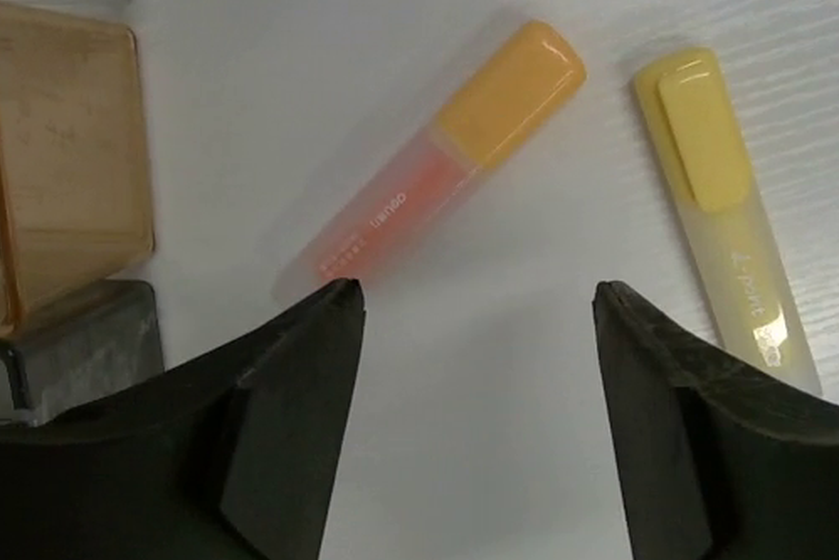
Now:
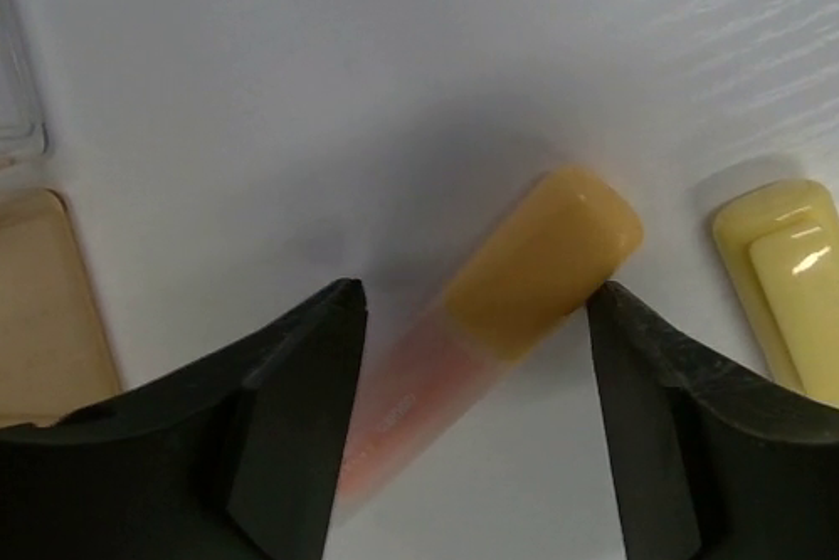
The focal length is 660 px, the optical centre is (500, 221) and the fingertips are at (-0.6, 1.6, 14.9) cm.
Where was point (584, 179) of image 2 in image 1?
[545, 29]
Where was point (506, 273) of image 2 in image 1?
[488, 96]
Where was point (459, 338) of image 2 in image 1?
[447, 148]
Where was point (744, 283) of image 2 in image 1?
[653, 114]
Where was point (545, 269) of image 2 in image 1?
[516, 94]
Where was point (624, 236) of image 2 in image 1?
[574, 72]
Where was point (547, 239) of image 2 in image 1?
[519, 73]
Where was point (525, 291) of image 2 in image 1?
[500, 110]
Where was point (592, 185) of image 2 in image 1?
[551, 35]
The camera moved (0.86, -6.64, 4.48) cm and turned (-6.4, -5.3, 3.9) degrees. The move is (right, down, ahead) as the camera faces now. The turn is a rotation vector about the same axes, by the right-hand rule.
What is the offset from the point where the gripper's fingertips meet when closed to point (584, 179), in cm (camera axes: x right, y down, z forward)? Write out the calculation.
Match in image 1: (545, 29)
Lens distortion: small
Without the rotation = (545, 29) rotated by (6.4, 5.3, -3.9) degrees = (594, -61)
Parallax in y = -61 − 179 = -240 px
Pixels from centre = -61 − 221 = -282 px
Depth = (focal length × move down − pixels from centre × move ahead) ÷ parallax = (660 × (-6.64) − (-282) × 4.48) ÷ (-240) = (-4382.4 − (-1263.36)) ÷ (-240) = -3119.04 ÷ (-240) = 13.0 cm
Right of the camera = (x − centre x) × depth ÷ focal length = (584 − 500) × 13.0 ÷ 660 = 1.7 cm
Down from the camera = (y − centre y) × depth ÷ focal length = (179 − 221) × 13.0 ÷ 660 = -0.8 cm
From the fingertips = (right, down, depth) − fingertips = (1.7, -0.8, 13.0) − (-0.6, 1.6, 14.9) = (2.3, -2.4, -1.9) cm
Between the fingers? no
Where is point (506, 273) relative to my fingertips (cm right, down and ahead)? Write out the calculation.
Match in image 1: (488, 96)
Lens distortion: small
Without the rotation = (488, 96) rotated by (6.4, 5.3, -3.9) degrees = (538, 16)
Parallax in y = 16 − 273 = -257 px
Pixels from centre = 16 − 221 = -205 px
Depth = (focal length × move down − pixels from centre × move ahead) ÷ parallax = (660 × (-6.64) − (-205) × 4.48) ÷ (-257) = (-4382.4 − (-918.4)) ÷ (-257) = -3464 ÷ (-257) = 13.5 cm
Right of the camera = (x − centre x) × depth ÷ focal length = (506 − 500) × 13.5 ÷ 660 = 0.1 cm
Down from the camera = (y − centre y) × depth ÷ focal length = (273 − 221) × 13.5 ÷ 660 = 1.1 cm
From the fingertips = (right, down, depth) − fingertips = (0.1, 1.1, 13.5) − (-0.6, 1.6, 14.9) = (0.7, -0.5, -1.4) cm
Between the fingers? maybe
